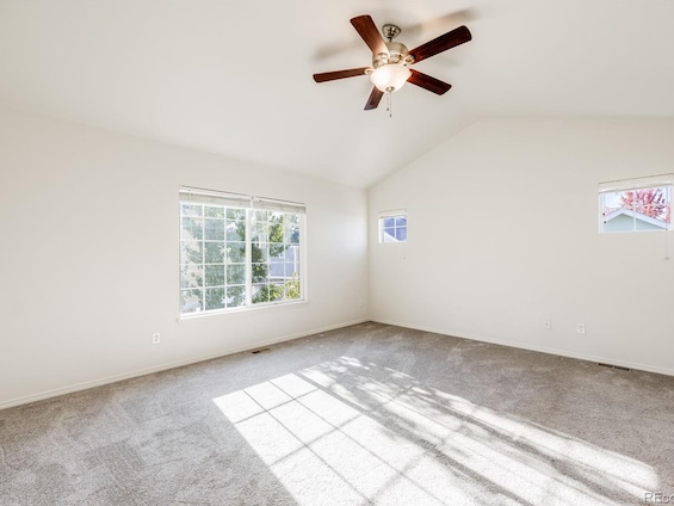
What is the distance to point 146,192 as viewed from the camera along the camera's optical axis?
3455 millimetres

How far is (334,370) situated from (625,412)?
2452mm

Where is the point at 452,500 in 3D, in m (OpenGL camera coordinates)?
(0.59, -1.26, -1.65)

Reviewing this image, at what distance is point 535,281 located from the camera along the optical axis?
13.4 ft

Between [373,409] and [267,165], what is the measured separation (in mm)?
3301

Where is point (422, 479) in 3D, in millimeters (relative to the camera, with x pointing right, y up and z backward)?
(476, -1253, -1804)

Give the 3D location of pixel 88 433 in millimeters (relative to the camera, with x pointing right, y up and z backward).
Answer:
(-1742, -1271, -2302)

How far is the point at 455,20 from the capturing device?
95.1 inches

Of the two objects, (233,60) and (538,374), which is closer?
(233,60)

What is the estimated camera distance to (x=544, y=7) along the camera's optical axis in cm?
215

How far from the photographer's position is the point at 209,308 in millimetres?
3995

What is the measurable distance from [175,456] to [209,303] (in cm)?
214

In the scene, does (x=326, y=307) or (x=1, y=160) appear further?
(x=326, y=307)

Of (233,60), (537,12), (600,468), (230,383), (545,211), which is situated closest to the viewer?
(600,468)

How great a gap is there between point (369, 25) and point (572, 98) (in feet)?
8.18

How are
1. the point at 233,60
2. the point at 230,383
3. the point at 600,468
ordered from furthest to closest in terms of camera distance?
the point at 230,383
the point at 233,60
the point at 600,468

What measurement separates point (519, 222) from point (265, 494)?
160 inches

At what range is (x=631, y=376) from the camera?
10.5ft

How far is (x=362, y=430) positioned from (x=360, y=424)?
8 cm

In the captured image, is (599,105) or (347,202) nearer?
(599,105)

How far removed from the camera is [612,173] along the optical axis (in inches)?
139

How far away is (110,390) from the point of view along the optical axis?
301 centimetres

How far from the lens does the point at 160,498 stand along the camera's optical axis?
1.68 metres
